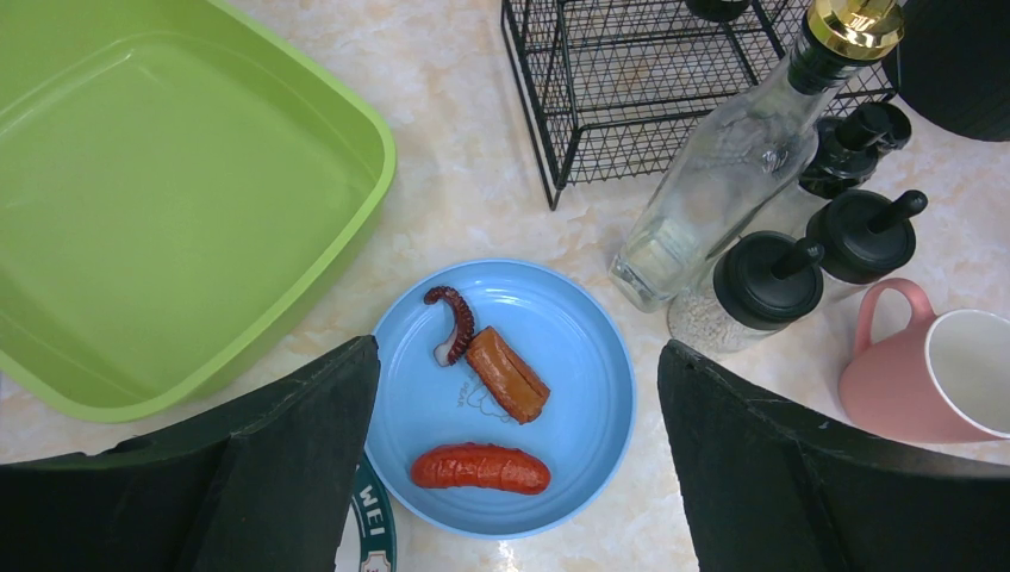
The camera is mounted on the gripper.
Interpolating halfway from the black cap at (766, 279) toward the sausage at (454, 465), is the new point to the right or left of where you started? Left.
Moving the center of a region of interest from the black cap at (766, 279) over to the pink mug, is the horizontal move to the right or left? Right.
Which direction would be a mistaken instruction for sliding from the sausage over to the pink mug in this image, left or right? Left.
